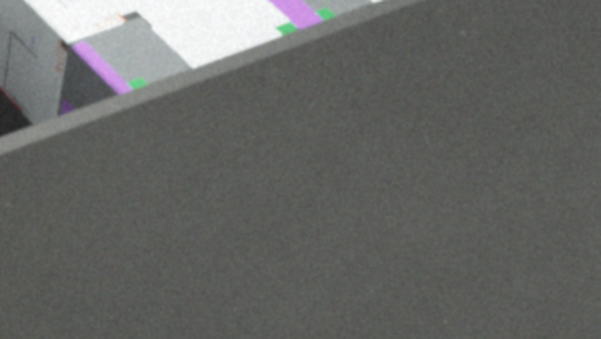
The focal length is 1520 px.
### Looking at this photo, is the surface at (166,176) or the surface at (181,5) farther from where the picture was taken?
The surface at (181,5).

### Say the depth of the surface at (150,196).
Approximately 428 millimeters.

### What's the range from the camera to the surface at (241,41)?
Approximately 534 millimeters.

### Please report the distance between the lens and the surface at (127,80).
Approximately 504 millimeters.

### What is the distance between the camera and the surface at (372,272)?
Approximately 504 millimeters.

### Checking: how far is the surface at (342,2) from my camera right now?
Approximately 565 millimeters.

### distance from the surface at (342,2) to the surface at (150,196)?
Approximately 164 millimeters.

